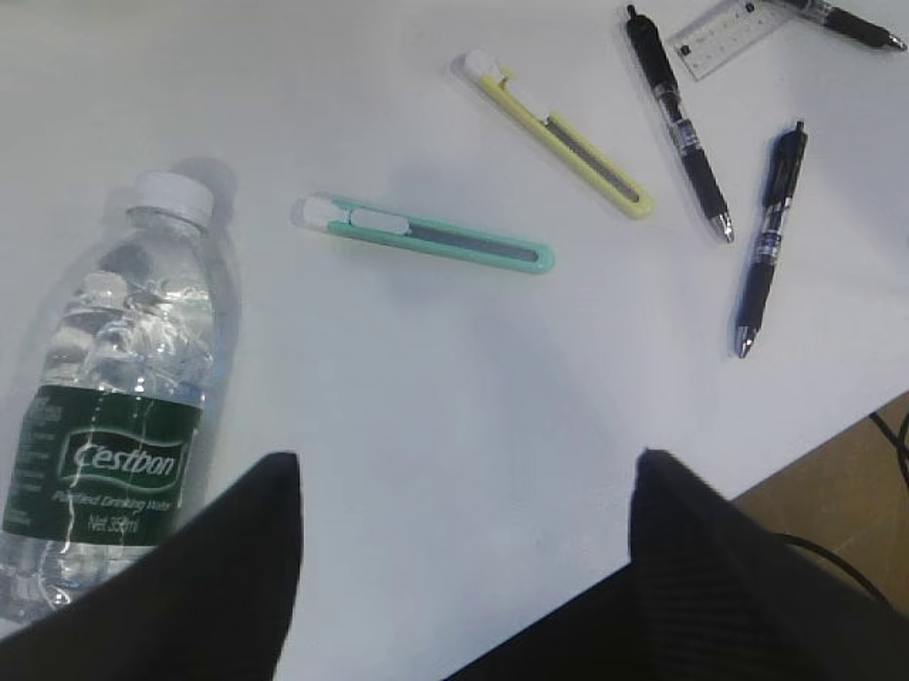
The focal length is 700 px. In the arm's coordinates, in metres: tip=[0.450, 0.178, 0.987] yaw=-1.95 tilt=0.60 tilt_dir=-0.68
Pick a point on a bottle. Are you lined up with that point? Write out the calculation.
Bottle: pixel (115, 412)
Where the gripper would land if lowered vertically: (370, 475)
Error right in the image ~ -0.099 m
Error up in the image ~ 0.024 m
Image right, in the arm's axes = (cos(yaw), sin(yaw)) = (cos(-1.95), sin(-1.95)) = (-0.370, -0.929)
Image up, in the arm's axes = (-sin(yaw), cos(yaw)) = (0.929, -0.370)
Move = error right * image right + error up * image up = -0.099 * (-0.370, -0.929) + 0.024 * (0.929, -0.370) = (0.059, 0.083) m
Goal = tip + move = (0.450, 0.178) + (0.059, 0.083) = (0.509, 0.261) m
Length of the move = sqrt(0.059**2 + 0.083**2) = 0.102 m
Lined up (within 0.02 m)? 0.102 >= 0.02, so no
